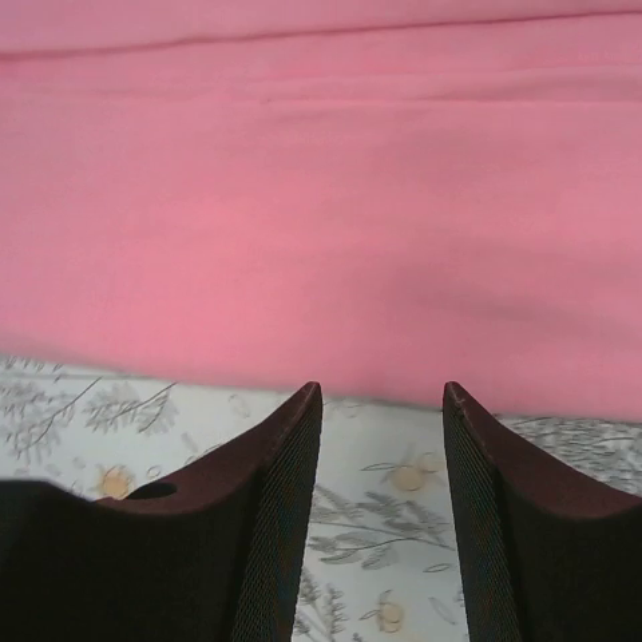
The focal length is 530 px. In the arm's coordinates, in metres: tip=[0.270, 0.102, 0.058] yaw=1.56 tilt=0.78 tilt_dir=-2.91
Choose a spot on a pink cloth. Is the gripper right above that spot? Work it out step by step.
Pink cloth: at (547, 213)
Spot straight below the gripper: (412, 362)
Error right in the image ≈ 0.046 m
Error up in the image ≈ 0.054 m
Image right, in the arm's axes = (cos(yaw), sin(yaw)) = (cos(1.56), sin(1.56)) = (0.011, 1.000)
Image up, in the arm's axes = (-sin(yaw), cos(yaw)) = (-1.000, 0.011)
Move = error right × image right + error up × image up = 0.046 × (0.011, 1.000) + 0.054 × (-1.000, 0.011) = (-0.053, 0.047) m
Target = tip + move = (0.270, 0.102) + (-0.053, 0.047) = (0.217, 0.149) m
Length of the move = √((-0.053)² + 0.047²) = 0.071 m
Lined up (within 0.02 m)? 0.071 ≥ 0.02, so no
